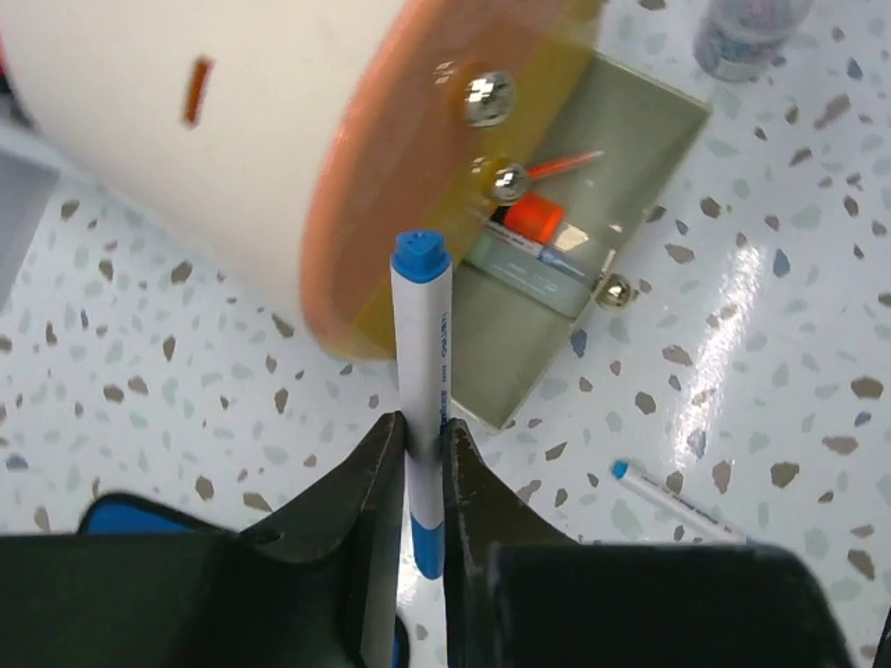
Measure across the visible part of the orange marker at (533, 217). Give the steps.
Actual size: about 2.8 cm
Endpoints: (524, 236), (543, 198)
Apparent size = sqrt((543 - 524)^2 + (236 - 198)^2) = 42 px
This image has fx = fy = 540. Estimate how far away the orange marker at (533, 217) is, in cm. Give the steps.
Distance from the camera = focal length * actual size / apparent size = 540 * 2.8 / 42 = 36.0 cm
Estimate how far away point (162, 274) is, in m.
0.443
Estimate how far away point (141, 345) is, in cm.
43.8
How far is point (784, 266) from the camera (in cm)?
36.8
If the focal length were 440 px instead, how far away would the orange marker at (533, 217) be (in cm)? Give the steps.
Distance from the camera = focal length * actual size / apparent size = 440 * 2.8 / 42 = 29.3 cm
